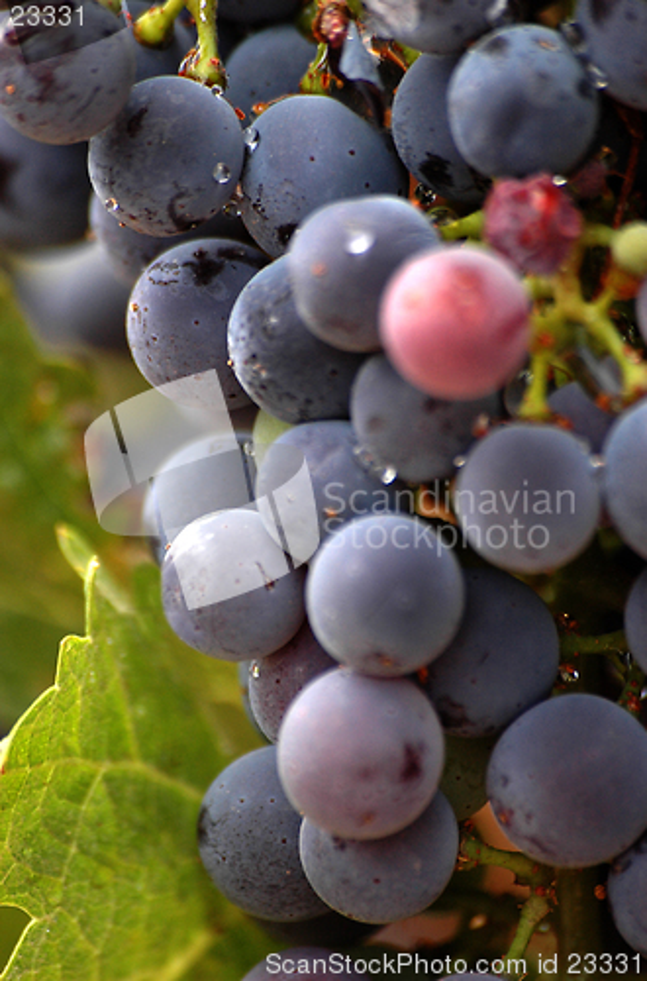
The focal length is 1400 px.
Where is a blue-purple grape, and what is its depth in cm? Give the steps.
Position in the image: (255, 840)
Edges: (232, 764), (279, 919)
Size in pixels = √((279 − 232)² + (919 − 764)²) = 162 px
Actual size ≈ 1.6 cm
Distance = focal length × actual size ÷ size in pixels = 1400 × 1.6 ÷ 162 = 13.8 cm
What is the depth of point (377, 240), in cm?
10.9
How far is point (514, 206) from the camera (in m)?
0.105
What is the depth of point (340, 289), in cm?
11.0
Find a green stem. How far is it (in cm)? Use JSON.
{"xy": [502, 862], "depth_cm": 13.6}
